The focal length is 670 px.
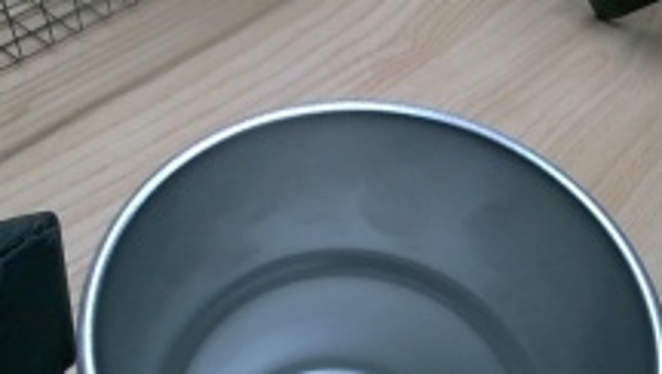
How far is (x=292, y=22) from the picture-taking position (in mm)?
277

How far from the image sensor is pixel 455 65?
0.27 meters

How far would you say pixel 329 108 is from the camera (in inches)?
4.54

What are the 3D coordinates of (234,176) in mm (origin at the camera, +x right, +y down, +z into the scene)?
(-17, -2, 116)

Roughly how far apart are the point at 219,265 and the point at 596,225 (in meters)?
0.07

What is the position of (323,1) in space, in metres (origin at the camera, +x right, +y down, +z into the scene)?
(-0.003, -0.080, 0.289)

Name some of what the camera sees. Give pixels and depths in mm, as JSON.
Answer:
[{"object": "cup", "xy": [369, 332], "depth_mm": 158}]

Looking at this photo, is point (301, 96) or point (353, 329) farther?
point (301, 96)

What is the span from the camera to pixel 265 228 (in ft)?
0.42

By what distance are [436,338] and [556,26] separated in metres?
0.19

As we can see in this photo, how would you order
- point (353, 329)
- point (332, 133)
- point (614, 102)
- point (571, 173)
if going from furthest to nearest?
point (614, 102), point (571, 173), point (353, 329), point (332, 133)

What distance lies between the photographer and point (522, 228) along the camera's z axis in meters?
0.12

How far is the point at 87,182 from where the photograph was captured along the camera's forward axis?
212 mm

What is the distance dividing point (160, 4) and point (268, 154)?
0.614 ft

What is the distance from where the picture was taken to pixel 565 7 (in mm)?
301

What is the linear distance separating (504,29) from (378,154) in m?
0.19

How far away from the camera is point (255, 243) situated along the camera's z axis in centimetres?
13.1

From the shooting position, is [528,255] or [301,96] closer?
[528,255]
